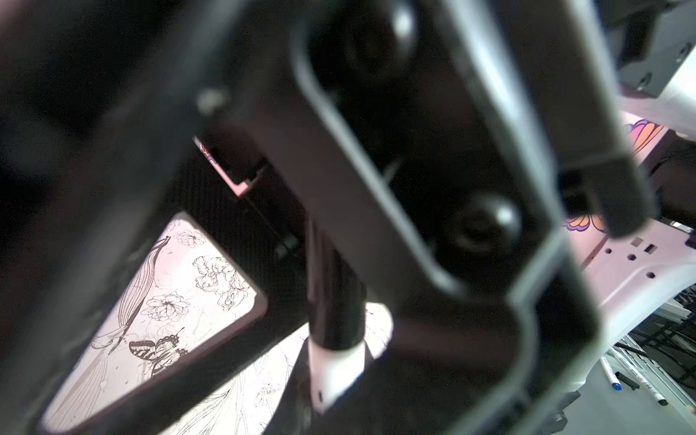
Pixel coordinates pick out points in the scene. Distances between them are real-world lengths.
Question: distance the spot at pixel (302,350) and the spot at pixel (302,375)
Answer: The actual distance between the spot at pixel (302,350) and the spot at pixel (302,375) is close to 9 millimeters.

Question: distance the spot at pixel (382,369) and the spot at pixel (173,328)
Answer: The actual distance between the spot at pixel (382,369) and the spot at pixel (173,328) is close to 444 millimeters.

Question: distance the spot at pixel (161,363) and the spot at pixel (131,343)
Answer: The actual distance between the spot at pixel (161,363) and the spot at pixel (131,343) is close to 54 millimeters.

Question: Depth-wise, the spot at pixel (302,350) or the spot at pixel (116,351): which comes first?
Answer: Of the spot at pixel (116,351) and the spot at pixel (302,350), the one nearer the lens is the spot at pixel (302,350).

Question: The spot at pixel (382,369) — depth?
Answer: The photo places the spot at pixel (382,369) at a depth of 38 millimeters.

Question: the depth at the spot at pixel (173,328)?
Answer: The distance from the camera to the spot at pixel (173,328) is 374 millimeters.

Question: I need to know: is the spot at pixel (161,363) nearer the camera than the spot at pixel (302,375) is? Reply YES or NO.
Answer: NO.

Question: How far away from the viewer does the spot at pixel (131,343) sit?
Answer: The z-distance from the camera to the spot at pixel (131,343) is 341 millimeters.

